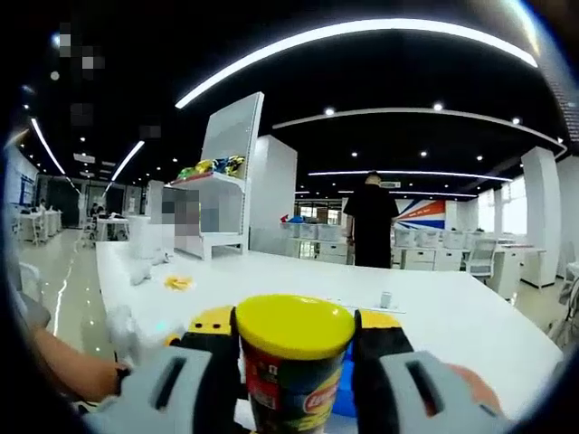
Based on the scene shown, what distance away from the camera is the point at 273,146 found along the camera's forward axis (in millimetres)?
3232

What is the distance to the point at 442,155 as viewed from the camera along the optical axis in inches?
129.75

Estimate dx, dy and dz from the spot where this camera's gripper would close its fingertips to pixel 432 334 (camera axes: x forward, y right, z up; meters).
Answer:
(0.183, 0.315, -0.230)

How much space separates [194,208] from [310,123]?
114.51 inches

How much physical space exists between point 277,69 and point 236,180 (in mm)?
1804

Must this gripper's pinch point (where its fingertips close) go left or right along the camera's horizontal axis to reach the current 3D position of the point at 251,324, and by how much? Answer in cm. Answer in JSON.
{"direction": "left", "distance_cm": 3.5}

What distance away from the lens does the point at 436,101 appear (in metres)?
1.845

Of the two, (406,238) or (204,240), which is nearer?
(204,240)

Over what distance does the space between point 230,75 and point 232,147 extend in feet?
3.324

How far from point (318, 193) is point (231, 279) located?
5.352 metres

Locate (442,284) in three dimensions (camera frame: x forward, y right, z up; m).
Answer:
(0.649, 0.658, -0.305)

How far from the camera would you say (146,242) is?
0.790m

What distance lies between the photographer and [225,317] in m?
0.084

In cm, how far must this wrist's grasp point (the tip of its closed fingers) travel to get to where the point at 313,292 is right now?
58.7

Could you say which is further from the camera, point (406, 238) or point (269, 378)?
point (406, 238)

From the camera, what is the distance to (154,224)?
83.8 centimetres

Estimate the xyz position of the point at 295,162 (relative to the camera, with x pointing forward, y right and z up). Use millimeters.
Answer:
(3944, -74, 1184)

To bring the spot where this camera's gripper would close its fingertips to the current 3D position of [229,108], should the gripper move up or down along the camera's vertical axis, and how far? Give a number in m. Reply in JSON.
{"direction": "up", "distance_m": 1.084}

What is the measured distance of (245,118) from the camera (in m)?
1.358

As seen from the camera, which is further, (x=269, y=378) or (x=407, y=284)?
(x=407, y=284)

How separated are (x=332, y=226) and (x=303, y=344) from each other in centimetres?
267.7

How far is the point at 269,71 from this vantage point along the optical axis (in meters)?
1.936

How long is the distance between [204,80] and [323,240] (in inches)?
104.41

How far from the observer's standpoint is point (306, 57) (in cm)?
168.0

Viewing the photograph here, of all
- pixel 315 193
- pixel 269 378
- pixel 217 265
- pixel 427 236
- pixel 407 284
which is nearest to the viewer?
pixel 269 378

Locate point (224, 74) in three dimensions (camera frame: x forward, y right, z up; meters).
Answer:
(1.505, -0.797, 1.543)

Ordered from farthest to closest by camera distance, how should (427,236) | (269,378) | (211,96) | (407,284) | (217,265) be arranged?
(211,96) → (427,236) → (217,265) → (407,284) → (269,378)
